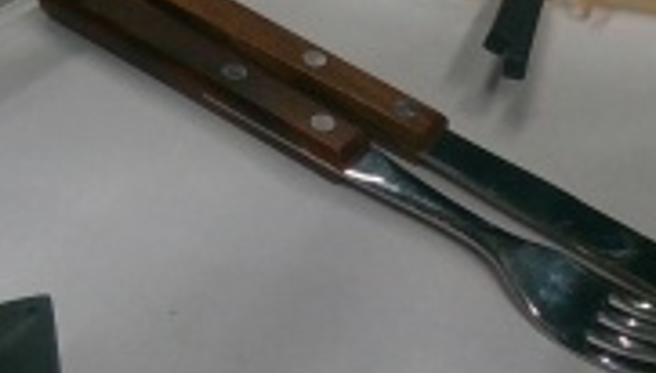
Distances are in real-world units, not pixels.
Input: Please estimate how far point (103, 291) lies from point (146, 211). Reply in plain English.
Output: Taking depth into account, point (103, 291) and point (146, 211) are 0.023 m apart.
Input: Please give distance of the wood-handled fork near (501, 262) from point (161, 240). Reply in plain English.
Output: The distance from the wood-handled fork near (501, 262) to point (161, 240) is 0.074 m.
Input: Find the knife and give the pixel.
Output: (324, 63)
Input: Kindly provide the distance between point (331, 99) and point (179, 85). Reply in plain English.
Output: Straight-line distance, point (331, 99) to point (179, 85): 0.038 m.
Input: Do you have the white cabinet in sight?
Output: No
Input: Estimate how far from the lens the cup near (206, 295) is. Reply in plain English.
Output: I can't spot any cup.
